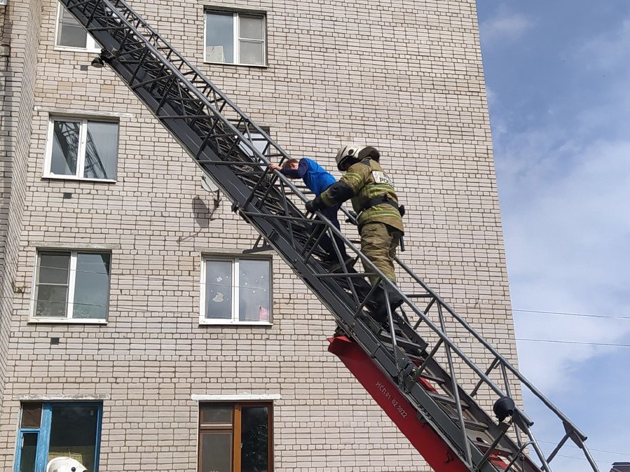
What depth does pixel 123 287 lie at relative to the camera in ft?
42.7

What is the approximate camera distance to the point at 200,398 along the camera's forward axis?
12434mm

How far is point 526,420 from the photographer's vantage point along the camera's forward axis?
21.1 ft

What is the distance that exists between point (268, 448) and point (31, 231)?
5.15 metres

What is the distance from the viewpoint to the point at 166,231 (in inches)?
531

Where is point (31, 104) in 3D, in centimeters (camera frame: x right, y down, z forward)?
(-484, -224, 1387)

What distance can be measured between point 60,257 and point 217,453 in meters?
4.07

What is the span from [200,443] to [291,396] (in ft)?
5.14

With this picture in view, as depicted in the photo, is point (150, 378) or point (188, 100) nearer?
point (188, 100)

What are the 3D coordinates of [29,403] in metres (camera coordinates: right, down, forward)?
(-4.27, 2.51, 12.18)

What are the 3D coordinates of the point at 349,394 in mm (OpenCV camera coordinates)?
(546, 2525, 12946)

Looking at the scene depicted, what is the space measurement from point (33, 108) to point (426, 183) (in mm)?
7015

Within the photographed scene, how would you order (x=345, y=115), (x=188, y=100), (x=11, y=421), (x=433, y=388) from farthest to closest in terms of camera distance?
(x=345, y=115) > (x=11, y=421) > (x=188, y=100) > (x=433, y=388)

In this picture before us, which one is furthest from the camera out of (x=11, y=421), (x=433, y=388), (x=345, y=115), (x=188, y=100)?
(x=345, y=115)

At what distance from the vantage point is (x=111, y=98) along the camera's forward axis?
1435 centimetres

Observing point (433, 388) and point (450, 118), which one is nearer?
point (433, 388)

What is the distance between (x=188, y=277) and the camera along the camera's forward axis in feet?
43.5

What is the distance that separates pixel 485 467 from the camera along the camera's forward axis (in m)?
6.45

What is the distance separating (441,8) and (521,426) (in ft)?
38.8

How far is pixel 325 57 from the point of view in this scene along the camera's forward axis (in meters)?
15.5

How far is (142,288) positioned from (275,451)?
332 centimetres

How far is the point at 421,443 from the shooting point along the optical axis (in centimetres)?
697

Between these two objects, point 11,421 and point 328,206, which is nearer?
point 328,206
